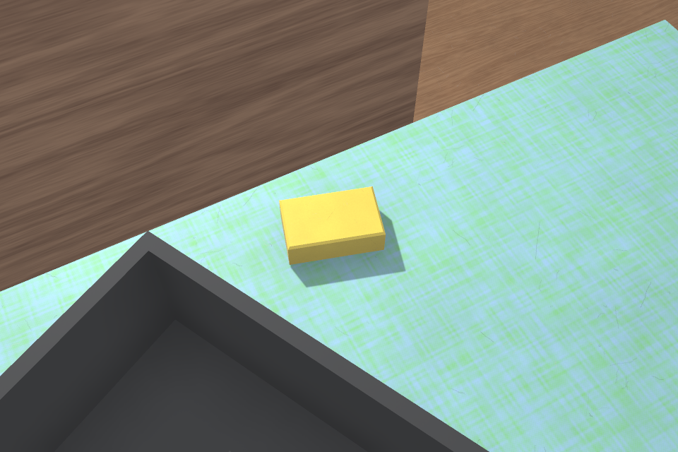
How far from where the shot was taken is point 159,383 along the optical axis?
0.394 meters

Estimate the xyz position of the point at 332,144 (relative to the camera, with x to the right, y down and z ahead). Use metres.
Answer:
(-0.008, -0.112, 1.020)

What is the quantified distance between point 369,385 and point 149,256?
12.4 cm

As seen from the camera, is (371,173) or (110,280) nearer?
(110,280)

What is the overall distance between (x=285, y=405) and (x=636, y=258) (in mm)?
224

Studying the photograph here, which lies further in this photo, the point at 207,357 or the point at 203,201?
the point at 203,201

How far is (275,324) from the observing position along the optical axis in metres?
0.334

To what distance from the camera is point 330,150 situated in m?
1.029

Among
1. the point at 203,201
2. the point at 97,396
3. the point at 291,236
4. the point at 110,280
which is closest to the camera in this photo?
the point at 110,280

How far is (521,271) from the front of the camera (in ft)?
1.435

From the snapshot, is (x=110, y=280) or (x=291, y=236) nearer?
(x=110, y=280)

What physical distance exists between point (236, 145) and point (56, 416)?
59.6 cm

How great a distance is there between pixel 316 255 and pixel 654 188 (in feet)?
0.721

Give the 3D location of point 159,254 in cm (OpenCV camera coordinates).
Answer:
(-8.5, 1.4, 35.5)

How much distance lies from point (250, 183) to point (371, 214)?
1.897ft

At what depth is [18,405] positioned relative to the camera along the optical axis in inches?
12.89

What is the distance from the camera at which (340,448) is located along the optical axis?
37.6cm

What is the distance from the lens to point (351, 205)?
0.440m

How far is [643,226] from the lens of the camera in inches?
17.94

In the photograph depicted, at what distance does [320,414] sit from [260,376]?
39mm

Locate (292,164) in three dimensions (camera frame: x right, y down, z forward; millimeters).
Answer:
(-63, -84, 1010)

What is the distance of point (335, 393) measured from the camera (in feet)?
1.115

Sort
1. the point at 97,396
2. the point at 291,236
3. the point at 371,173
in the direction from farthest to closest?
the point at 371,173 > the point at 291,236 > the point at 97,396
